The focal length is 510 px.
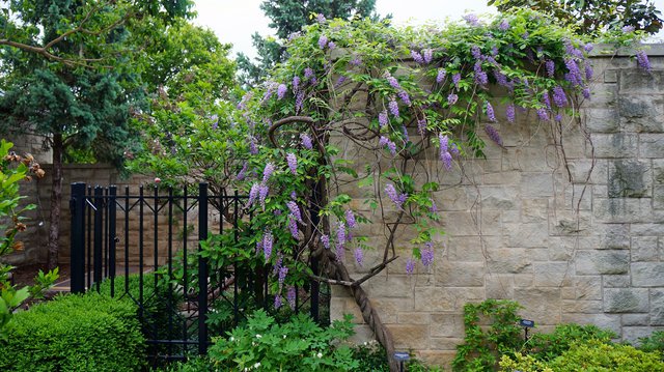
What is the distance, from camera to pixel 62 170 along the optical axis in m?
10.6

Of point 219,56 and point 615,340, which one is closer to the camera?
point 615,340

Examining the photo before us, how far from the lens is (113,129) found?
9.98m

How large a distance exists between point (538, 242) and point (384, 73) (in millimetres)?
1753

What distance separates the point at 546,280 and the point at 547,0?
14.3ft

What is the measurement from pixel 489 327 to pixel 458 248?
0.65 metres

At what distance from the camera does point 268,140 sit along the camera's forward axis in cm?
462

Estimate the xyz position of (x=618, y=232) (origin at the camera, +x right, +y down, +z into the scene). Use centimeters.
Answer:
(219, 36, 389)

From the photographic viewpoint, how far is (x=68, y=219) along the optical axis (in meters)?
11.0

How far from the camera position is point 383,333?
380 centimetres

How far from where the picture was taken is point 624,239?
12.7 feet

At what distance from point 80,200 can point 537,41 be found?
3963 millimetres

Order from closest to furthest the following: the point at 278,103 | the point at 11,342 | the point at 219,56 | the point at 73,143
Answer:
the point at 11,342
the point at 278,103
the point at 73,143
the point at 219,56

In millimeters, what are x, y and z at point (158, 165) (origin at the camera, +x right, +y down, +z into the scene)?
(-1824, -218, 5336)

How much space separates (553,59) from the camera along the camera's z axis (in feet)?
12.6

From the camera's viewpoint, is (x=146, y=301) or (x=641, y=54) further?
(x=146, y=301)

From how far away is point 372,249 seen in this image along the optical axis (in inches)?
152

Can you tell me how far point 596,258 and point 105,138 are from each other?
30.4 ft

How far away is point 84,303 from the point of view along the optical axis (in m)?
4.16

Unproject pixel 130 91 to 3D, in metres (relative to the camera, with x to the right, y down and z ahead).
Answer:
(-4.11, -1.92, 10.36)

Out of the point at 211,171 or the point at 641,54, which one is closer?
the point at 641,54

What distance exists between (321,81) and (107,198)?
2.11m

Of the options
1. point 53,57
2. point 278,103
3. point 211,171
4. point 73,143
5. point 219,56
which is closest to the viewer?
point 278,103
